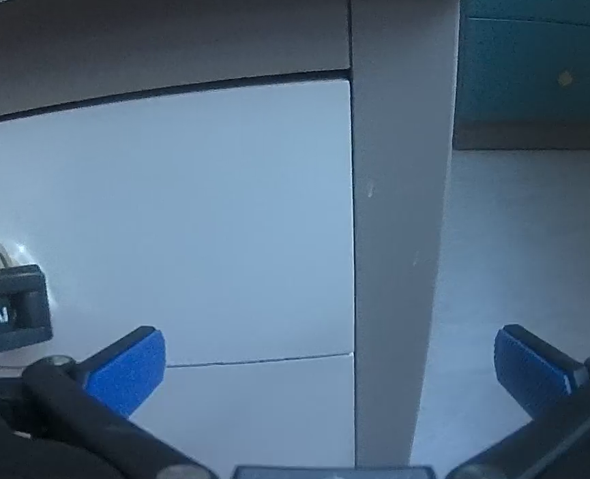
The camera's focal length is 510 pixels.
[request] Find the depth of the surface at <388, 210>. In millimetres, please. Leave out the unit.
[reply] 213
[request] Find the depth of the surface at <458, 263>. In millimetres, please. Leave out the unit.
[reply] 758
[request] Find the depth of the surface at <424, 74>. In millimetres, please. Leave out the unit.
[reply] 177
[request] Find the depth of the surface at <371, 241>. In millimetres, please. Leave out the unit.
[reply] 222
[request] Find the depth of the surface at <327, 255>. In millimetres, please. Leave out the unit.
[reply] 225
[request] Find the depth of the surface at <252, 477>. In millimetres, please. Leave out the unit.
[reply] 59
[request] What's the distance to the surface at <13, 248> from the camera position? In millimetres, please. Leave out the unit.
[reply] 214
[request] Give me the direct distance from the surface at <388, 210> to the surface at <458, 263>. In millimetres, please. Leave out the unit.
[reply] 587
